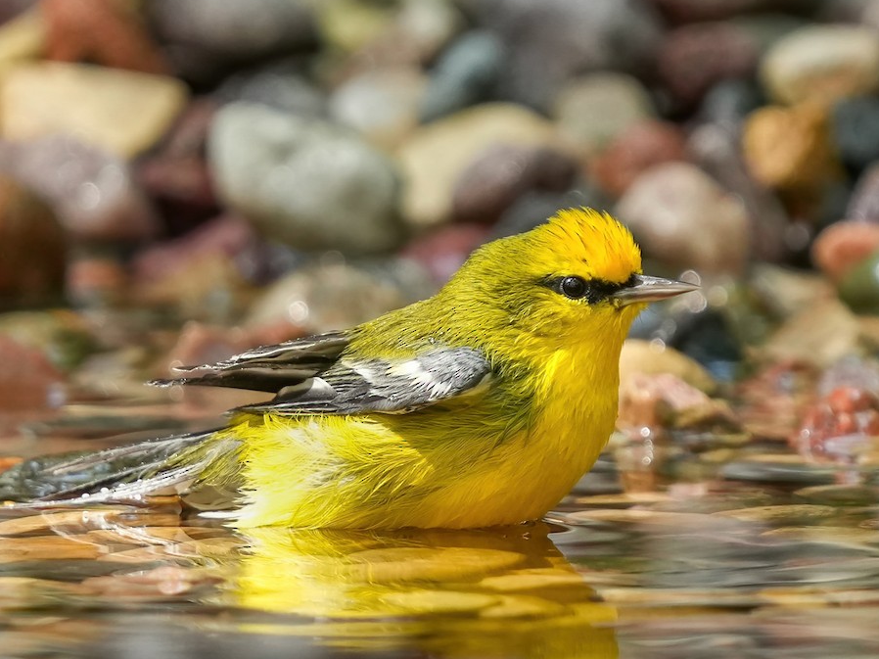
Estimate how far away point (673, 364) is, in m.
6.797
